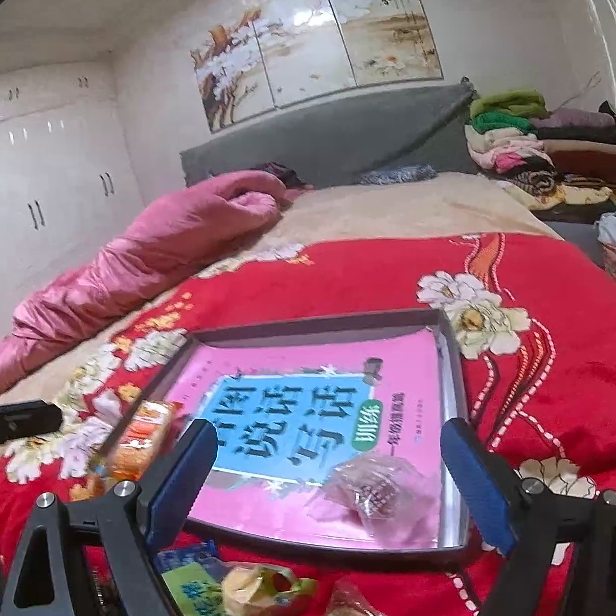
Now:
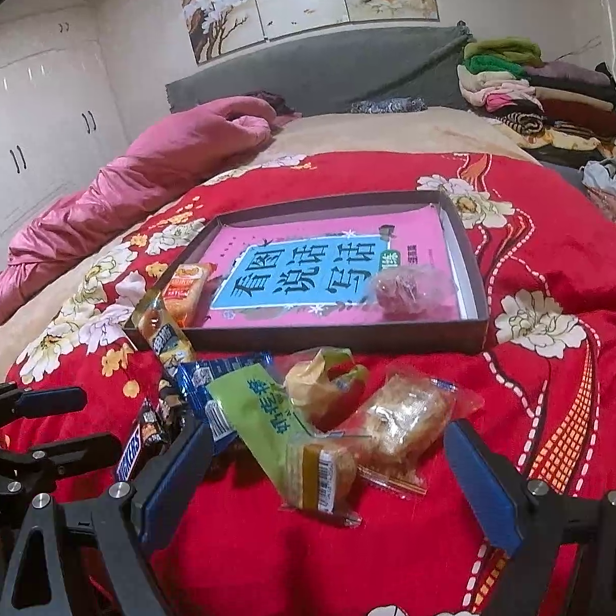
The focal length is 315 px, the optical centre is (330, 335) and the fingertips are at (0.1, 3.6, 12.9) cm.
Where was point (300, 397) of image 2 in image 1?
[234, 610]
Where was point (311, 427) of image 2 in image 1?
out of view
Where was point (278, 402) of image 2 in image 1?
[215, 603]
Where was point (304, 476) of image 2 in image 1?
out of view
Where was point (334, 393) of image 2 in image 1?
[273, 608]
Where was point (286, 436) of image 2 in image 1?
out of view
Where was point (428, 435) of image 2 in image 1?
out of view
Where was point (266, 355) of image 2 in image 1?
[210, 545]
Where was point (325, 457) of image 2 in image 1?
out of view
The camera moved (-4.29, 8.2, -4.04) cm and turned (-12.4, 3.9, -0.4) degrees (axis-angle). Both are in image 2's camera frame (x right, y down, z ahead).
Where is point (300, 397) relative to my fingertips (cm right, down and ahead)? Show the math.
Same point in image 1: (234, 610)
Lens distortion: too large to triangulate
Depth ≈ 17.8 cm
Right of the camera = (x - centre x) * depth / focal length = (300 - 330) * 17.8 / 315 = -1.7 cm
Down from the camera = (y - centre y) * depth / focal length = (397 - 335) * 17.8 / 315 = 3.5 cm
From the fingertips = (right, down, depth) - fingertips = (-1.7, 3.5, 17.8) - (0.1, 3.6, 12.9) = (-1.8, -0.1, 4.9) cm
Would closing now pinch that exact spot? no
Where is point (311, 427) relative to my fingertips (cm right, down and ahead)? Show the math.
Same point in image 1: out of view, so can't triangulate
Depth ≈ 16.1 cm
Right of the camera = (x - centre x) * depth / focal length = (311 - 330) * 16.1 / 315 = -1.0 cm
Down from the camera = (y - centre y) * depth / focal length = (427 - 335) * 16.1 / 315 = 4.7 cm
From the fingertips = (right, down, depth) - fingertips = (-1.0, 4.7, 16.1) - (0.1, 3.6, 12.9) = (-1.1, 1.1, 3.2) cm
Would closing now pinch that exact spot? no
